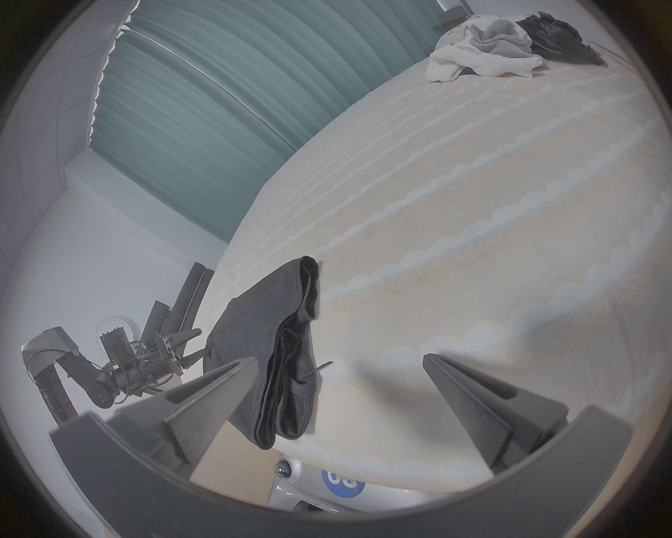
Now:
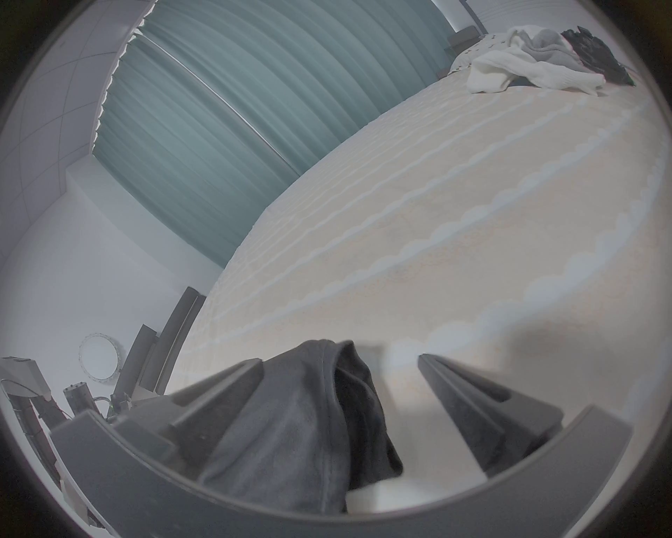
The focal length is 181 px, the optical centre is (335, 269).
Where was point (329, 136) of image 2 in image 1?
[322, 113]
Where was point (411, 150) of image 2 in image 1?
[370, 136]
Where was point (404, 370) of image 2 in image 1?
[333, 246]
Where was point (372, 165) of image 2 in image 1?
[345, 148]
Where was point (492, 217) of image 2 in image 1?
[385, 178]
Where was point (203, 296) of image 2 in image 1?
[210, 271]
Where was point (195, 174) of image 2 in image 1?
[195, 155]
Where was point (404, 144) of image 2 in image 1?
[368, 131]
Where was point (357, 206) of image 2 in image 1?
[330, 178]
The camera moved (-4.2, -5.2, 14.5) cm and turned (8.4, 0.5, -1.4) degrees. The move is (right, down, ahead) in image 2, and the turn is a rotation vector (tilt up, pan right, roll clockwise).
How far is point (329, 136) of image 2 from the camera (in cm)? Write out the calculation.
Match in image 1: (322, 113)
Lens distortion: too large to triangulate
Estimated depth ≈ 117.5 cm
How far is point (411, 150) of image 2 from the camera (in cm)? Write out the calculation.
Match in image 1: (370, 136)
Lens distortion: too large to triangulate
Estimated depth ≈ 25.2 cm
